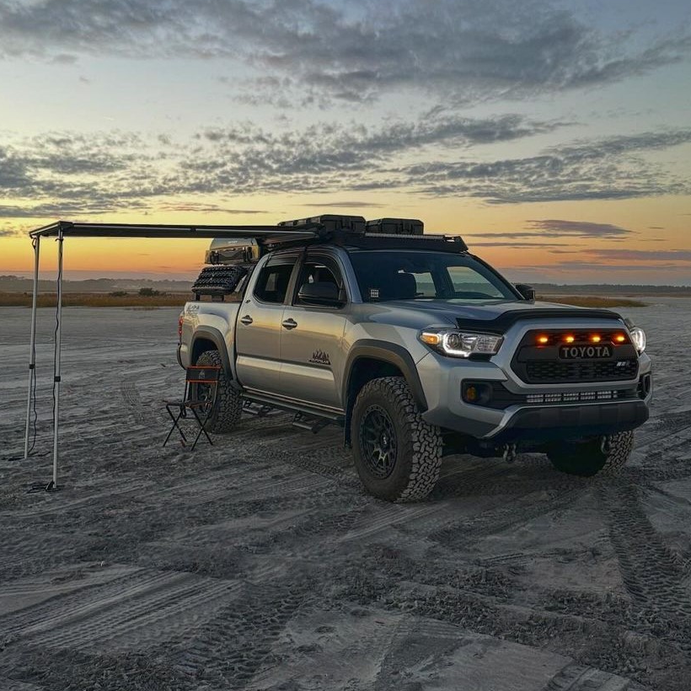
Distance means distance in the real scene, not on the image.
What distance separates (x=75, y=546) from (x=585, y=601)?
128 inches

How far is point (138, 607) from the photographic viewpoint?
14.5ft

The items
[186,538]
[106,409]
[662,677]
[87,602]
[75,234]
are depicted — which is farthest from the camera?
[106,409]

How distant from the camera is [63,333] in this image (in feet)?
84.5

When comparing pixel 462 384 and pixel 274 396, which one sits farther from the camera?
pixel 274 396

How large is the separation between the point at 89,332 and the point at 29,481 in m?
19.9

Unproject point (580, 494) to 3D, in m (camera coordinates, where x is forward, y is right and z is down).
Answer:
(6.69, 1.94, 1.23)

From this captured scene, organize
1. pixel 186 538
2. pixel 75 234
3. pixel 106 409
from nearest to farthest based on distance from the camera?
1. pixel 186 538
2. pixel 75 234
3. pixel 106 409

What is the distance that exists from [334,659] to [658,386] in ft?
34.8

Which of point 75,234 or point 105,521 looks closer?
point 105,521

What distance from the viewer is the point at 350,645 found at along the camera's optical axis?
3.89 metres

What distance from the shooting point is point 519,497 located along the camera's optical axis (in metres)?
6.61

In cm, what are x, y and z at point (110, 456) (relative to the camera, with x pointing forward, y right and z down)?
(821, -231, 109)

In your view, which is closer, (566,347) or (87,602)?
(87,602)

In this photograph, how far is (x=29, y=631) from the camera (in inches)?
163

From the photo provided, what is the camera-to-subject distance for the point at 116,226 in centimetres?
747

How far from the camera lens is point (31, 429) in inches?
376

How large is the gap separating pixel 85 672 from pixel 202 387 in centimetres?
611

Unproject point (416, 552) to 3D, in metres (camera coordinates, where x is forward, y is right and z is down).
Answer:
(5.24, 0.46, 1.33)

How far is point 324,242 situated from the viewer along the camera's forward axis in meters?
7.97

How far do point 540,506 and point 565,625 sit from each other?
2291 millimetres

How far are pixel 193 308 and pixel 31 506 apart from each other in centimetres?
403

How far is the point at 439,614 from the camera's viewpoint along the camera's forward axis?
425 cm
